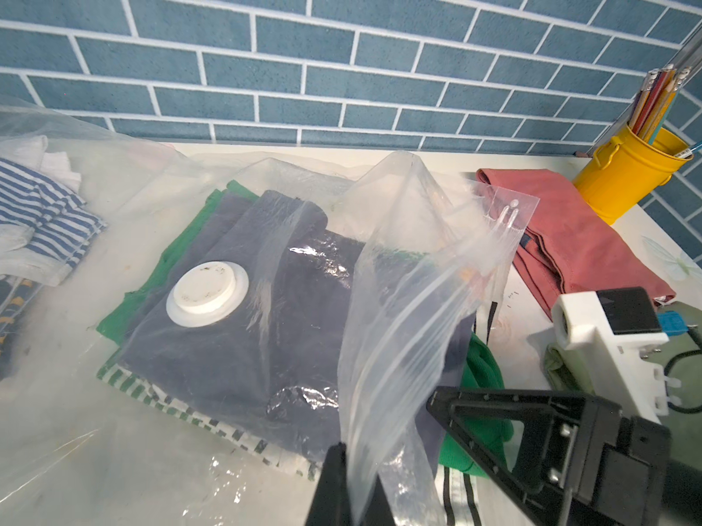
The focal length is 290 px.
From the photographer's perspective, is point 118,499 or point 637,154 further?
point 637,154

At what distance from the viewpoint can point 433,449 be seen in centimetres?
19.8

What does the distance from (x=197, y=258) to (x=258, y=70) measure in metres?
0.244

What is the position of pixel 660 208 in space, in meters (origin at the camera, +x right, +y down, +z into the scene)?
(0.583, -0.095, 0.566)

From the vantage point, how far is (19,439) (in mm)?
191

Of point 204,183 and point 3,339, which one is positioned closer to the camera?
point 3,339

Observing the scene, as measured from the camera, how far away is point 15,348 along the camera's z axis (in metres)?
0.217

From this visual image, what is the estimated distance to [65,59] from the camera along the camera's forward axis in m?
0.315

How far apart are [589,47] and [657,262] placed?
327mm

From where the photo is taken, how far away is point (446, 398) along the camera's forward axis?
0.200 m

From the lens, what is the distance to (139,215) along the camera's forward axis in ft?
0.998

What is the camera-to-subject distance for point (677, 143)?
1.433 ft

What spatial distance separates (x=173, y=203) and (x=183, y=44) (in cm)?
16.9

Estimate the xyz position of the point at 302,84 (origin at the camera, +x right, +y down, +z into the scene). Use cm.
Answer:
(-6.5, -22.2, 39.7)

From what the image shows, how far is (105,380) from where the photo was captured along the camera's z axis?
0.218 meters

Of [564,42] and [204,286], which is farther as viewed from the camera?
[564,42]

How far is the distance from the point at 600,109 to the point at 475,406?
0.647 meters

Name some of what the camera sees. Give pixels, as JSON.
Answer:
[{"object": "bag", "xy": [413, 273]}]
